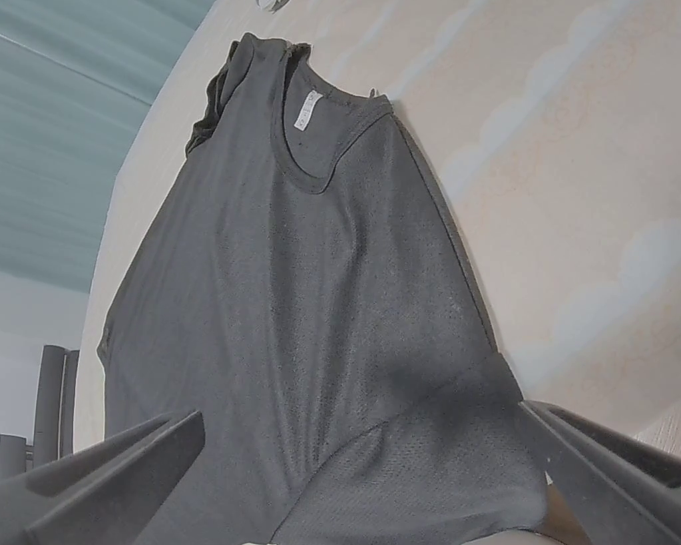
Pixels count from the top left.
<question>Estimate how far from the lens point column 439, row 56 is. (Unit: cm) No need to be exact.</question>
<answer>16 centimetres.</answer>
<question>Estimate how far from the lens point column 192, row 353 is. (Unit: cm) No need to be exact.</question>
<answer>29 centimetres.</answer>
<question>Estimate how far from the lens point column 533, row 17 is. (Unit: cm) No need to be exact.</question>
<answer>12 centimetres.</answer>
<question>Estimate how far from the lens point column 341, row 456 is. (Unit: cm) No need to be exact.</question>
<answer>15 centimetres.</answer>
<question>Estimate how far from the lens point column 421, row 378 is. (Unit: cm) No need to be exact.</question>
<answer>13 centimetres.</answer>
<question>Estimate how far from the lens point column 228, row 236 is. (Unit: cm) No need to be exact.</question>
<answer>28 centimetres.</answer>
